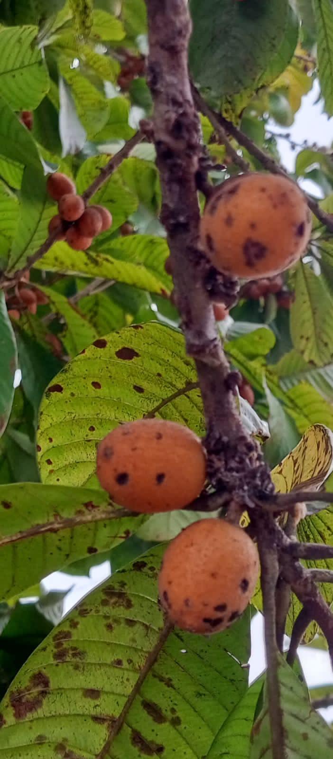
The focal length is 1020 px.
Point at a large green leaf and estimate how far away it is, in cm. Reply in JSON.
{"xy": [114, 397], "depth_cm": 42.3}
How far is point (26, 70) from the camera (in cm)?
48.2
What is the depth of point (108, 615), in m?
0.392
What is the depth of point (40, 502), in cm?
35.3
